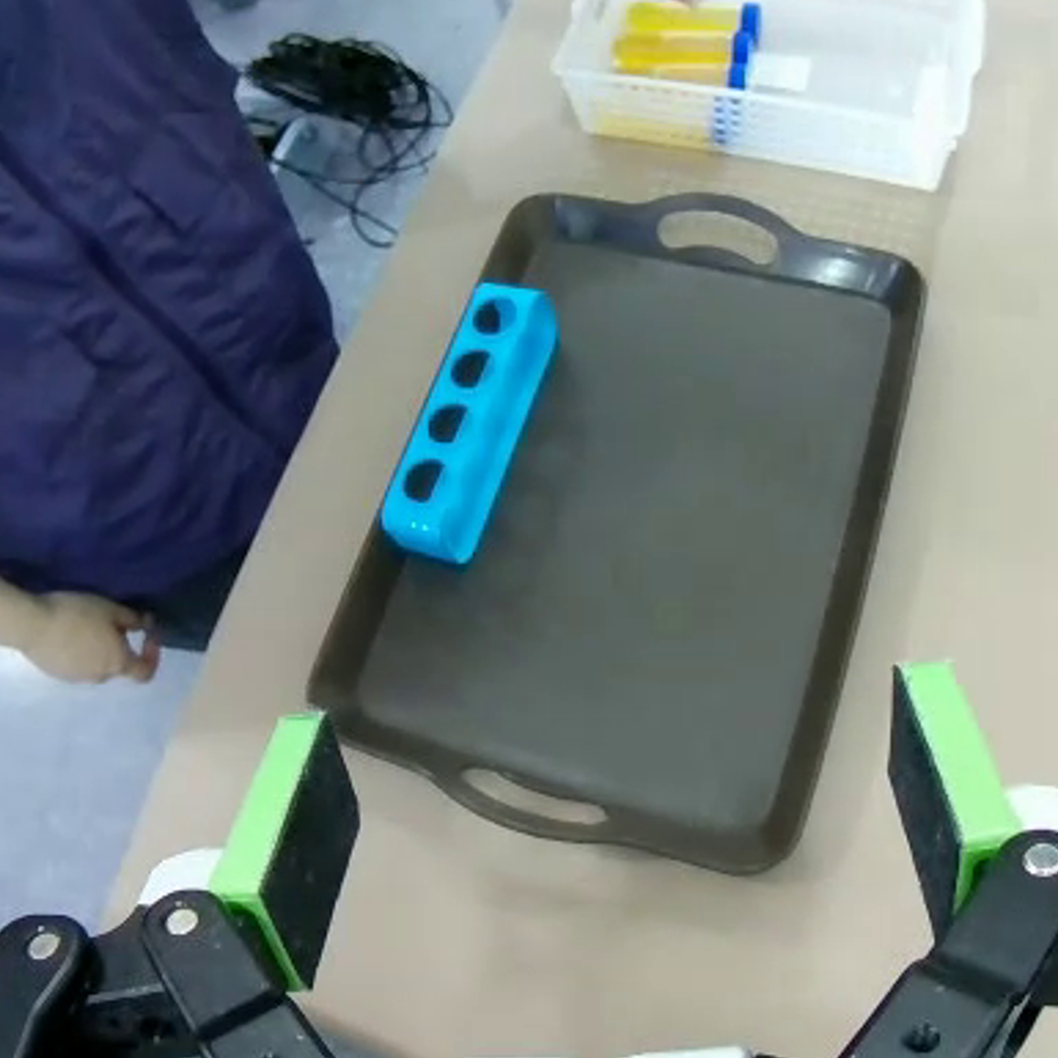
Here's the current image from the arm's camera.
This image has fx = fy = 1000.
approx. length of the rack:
17.5 cm
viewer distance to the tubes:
71.9 cm
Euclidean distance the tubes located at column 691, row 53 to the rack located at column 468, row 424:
35.8 cm
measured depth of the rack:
57.6 cm
